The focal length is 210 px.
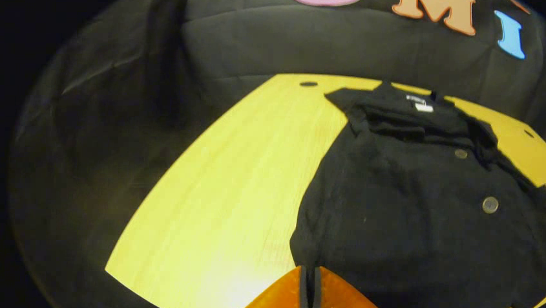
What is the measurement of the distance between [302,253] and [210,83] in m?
0.839

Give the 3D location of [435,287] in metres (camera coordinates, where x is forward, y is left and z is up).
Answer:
(0.091, -0.127, -0.120)

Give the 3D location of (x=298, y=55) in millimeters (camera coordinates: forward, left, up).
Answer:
(664, -70, 407)

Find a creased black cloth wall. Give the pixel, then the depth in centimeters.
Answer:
(289, 41), 63.7 centimeters

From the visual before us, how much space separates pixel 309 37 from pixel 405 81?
0.391 meters

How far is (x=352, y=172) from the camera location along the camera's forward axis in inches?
8.82

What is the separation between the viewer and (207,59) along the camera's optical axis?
0.739 m

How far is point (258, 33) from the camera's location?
2.117ft

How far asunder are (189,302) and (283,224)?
5.05 inches

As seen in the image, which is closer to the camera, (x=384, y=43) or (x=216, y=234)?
(x=216, y=234)

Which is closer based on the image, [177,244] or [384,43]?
[177,244]

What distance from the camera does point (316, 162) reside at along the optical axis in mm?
259

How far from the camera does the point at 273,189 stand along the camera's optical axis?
0.228 metres

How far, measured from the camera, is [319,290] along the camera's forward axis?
0.092m

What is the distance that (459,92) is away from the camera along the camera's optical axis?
1.611 feet

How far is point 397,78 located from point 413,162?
57.6cm

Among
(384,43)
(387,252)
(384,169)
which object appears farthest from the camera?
(384,43)

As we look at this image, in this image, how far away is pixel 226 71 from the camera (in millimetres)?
755
